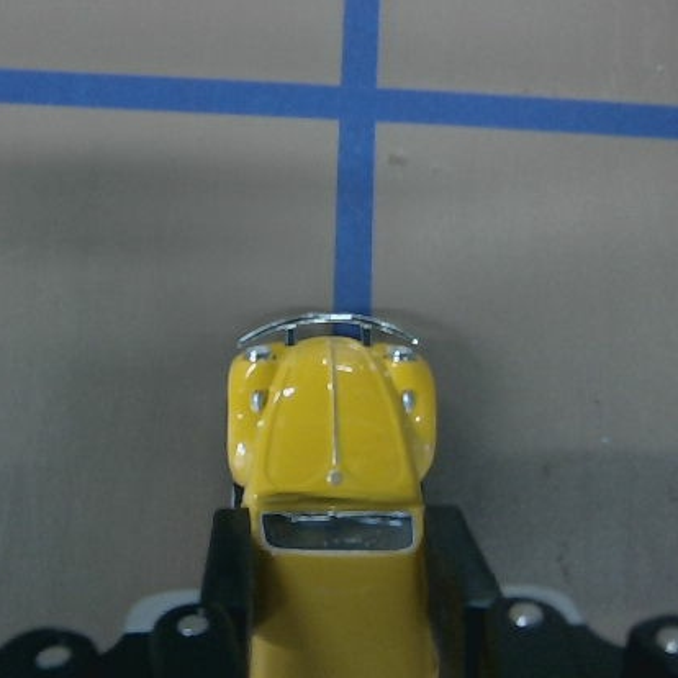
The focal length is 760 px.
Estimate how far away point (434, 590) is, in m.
0.14
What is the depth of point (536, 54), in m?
0.21
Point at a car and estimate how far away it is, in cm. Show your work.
Pixel: (331, 390)
Edges: (238, 496), (422, 495)
Size in pixels = √((422 - 238)² + (496 - 495)²) = 184 px
True size ≈ 3.6 cm
Depth = focal length × true size / size in pixels = 760 × 3.6 / 184 = 14.9 cm
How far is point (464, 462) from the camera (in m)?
0.19
